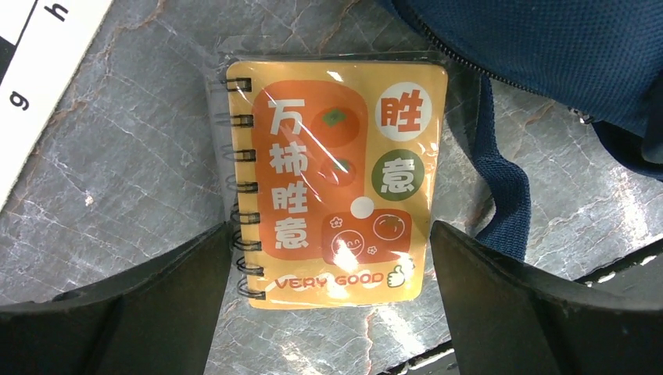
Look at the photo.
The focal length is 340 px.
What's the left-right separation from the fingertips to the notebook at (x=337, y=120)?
Right 0.2cm
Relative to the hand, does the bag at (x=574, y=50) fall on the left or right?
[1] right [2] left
[1]
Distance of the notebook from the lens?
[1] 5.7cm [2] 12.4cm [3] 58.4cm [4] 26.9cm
[2]
